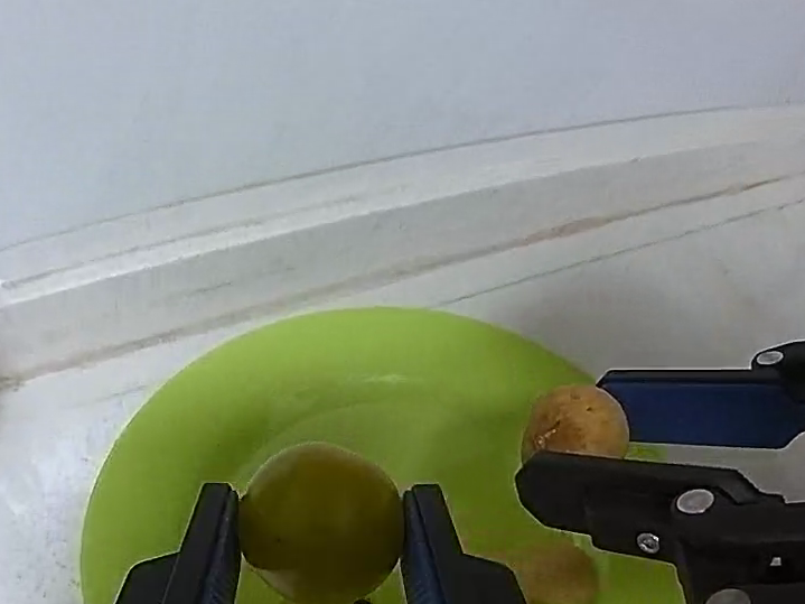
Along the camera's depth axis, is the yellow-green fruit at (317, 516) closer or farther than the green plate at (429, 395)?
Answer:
closer
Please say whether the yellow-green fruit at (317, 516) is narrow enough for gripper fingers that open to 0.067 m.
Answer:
yep
